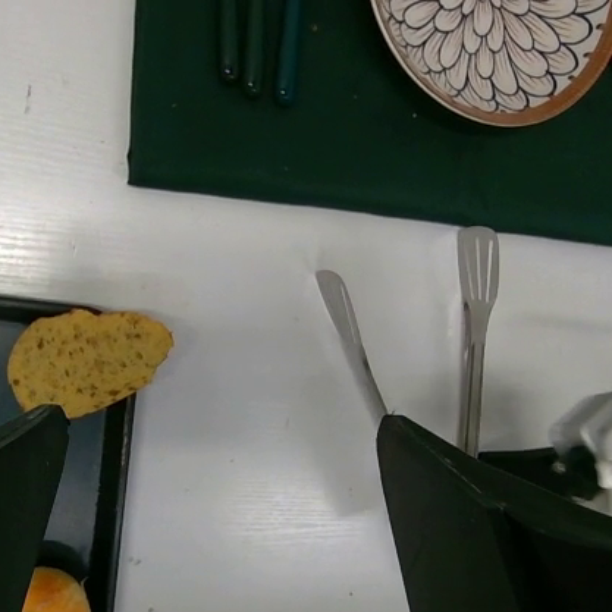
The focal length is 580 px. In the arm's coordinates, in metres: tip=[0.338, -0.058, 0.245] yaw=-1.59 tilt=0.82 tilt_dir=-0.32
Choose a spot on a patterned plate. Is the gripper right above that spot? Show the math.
Patterned plate: pixel (504, 62)
Where the gripper would land: (132, 351)
Offset right in the image ≈ 0.263 m
Offset up in the image ≈ 0.197 m
Image right, in the arm's axes = (cos(yaw), sin(yaw)) = (cos(-1.59), sin(-1.59)) = (-0.019, -1.000)
Image up, in the arm's axes = (-sin(yaw), cos(yaw)) = (1.000, -0.019)
Move = offset right × image right + offset up × image up = 0.263 × (-0.019, -1.000) + 0.197 × (1.000, -0.019) = (0.192, -0.267) m
Target = tip + move = (0.338, -0.058) + (0.192, -0.267) = (0.530, -0.325) m
Length of the move = √(0.192² + (-0.267)²) = 0.329 m
Lined up (within 0.02 m)? 0.329 ≥ 0.02, so no
